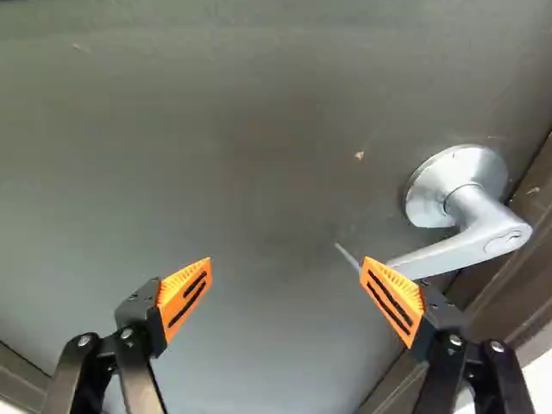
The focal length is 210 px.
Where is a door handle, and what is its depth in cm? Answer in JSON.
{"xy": [454, 189], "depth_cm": 17.6}
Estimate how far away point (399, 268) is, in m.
0.163
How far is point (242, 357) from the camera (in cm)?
40.3
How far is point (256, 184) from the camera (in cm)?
20.1
